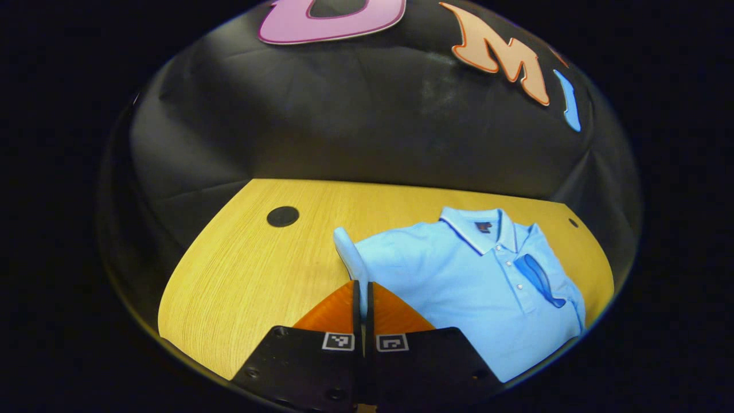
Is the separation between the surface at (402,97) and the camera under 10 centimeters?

no

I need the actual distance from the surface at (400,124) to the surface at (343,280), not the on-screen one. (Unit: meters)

0.286 meters

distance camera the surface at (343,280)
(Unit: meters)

0.171 meters

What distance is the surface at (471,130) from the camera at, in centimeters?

28.3 centimeters

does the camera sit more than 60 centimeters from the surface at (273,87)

no

